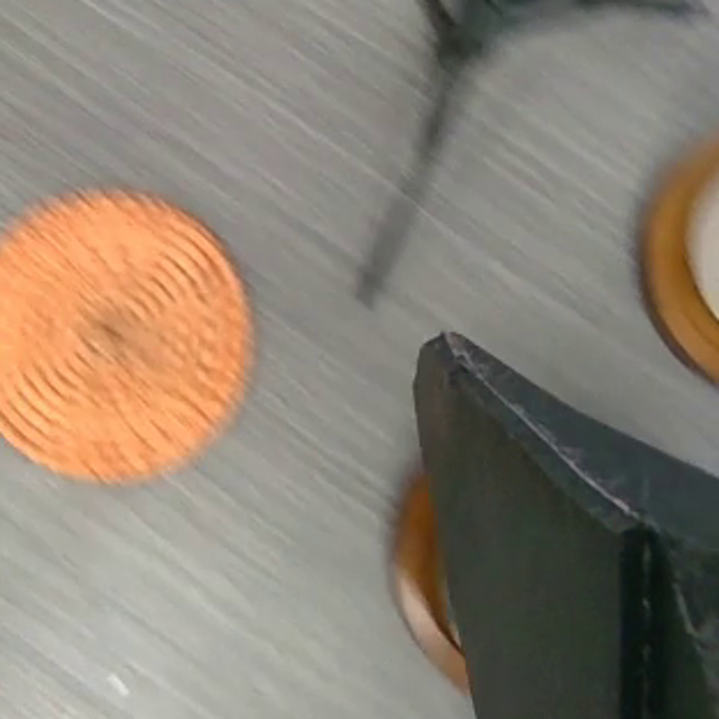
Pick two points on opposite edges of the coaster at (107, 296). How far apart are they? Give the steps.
Real span ≈ 10.7 cm
Edge pixels: (91, 194), (133, 479)
Span in the image = √((133 − 91)² + (479 − 194)²) = 288 px
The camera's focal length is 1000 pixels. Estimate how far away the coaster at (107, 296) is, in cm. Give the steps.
Depth = focal length × real span ÷ span in the image = 1000 × 10.7 ÷ 288 = 37.2 cm
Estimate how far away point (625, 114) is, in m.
0.405
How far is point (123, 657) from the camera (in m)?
0.360
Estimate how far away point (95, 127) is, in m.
0.389
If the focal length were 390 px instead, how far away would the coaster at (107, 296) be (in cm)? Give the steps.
Depth = focal length × real span ÷ span in the image = 390 × 10.7 ÷ 288 = 14.5 cm
